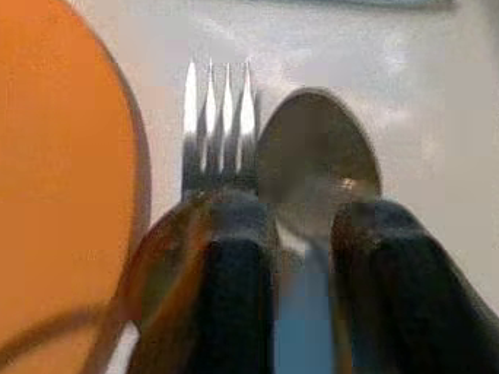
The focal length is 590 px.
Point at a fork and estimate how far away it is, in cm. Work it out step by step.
Location: (221, 132)
Endpoints: (183, 128), (256, 128)
Span in the image = 256 − 183 = 73 px
Real span ≈ 2.3 cm
Depth = focal length × real span ÷ span in the image = 590 × 2.3 ÷ 73 = 18.6 cm
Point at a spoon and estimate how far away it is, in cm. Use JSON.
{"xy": [314, 161], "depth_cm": 18.3}
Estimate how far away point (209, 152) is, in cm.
18.2
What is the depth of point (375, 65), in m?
0.230
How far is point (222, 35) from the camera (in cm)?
23.4
